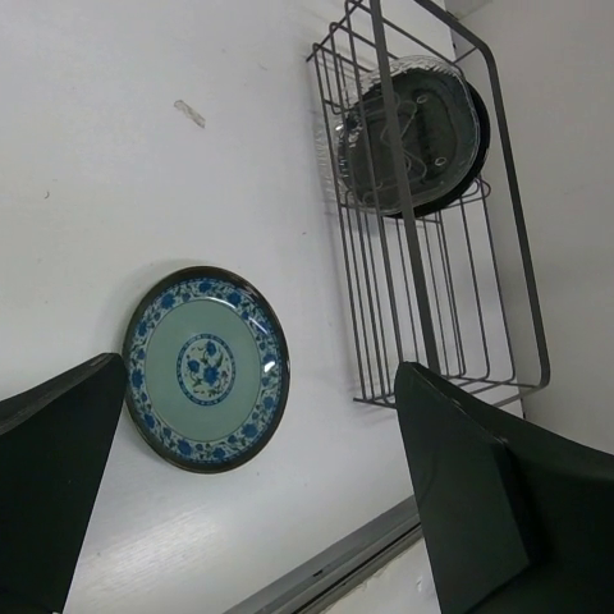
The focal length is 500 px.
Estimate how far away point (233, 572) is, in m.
0.372
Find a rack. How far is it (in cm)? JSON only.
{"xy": [440, 284], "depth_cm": 65.4}
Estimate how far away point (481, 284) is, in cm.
74.2
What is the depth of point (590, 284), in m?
0.763
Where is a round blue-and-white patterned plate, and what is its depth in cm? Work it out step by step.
Location: (205, 342)
Edge pixels: (199, 268), (215, 471)
Span in pixels = √((215 - 199)² + (471 - 268)²) = 204 px
Real span ≈ 14.8 cm
Depth = focal length · real span / span in pixels = 500 · 14.8 / 204 = 36.3 cm
